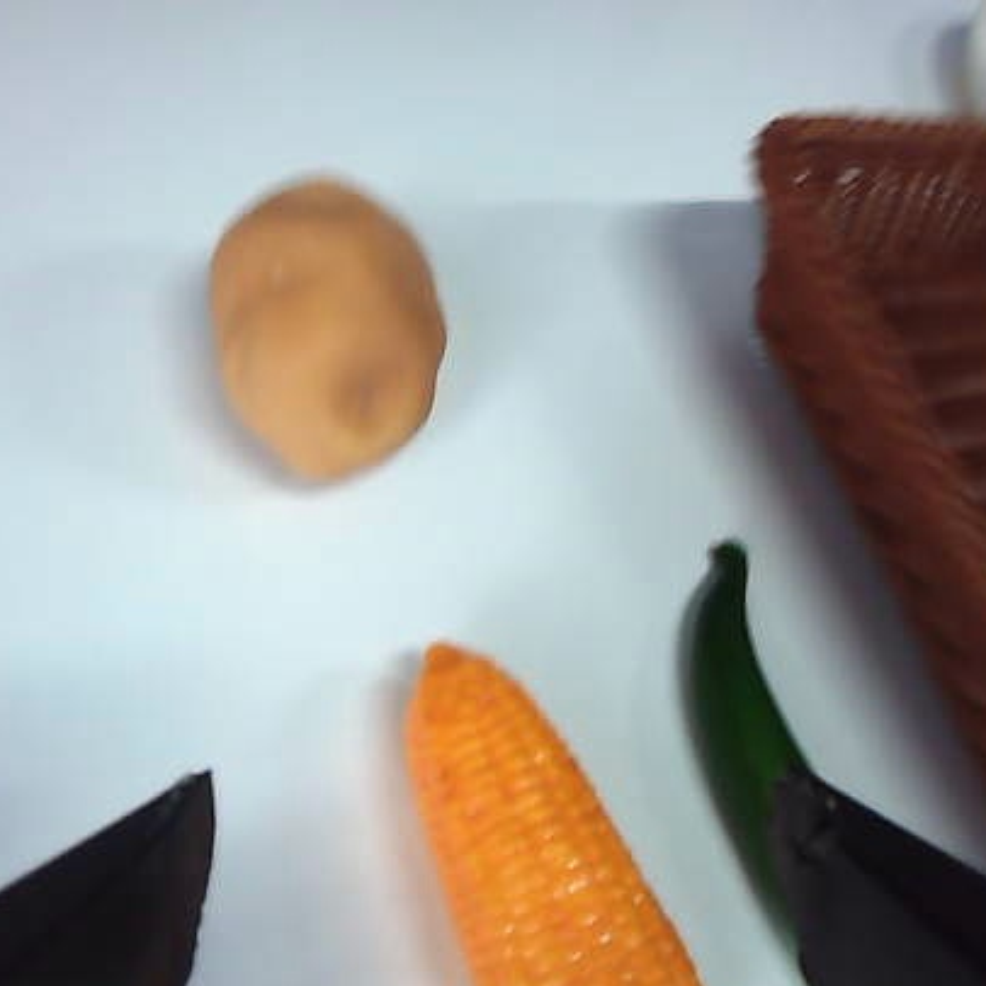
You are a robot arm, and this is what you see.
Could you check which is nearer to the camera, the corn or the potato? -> The corn
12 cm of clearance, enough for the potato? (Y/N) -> Y
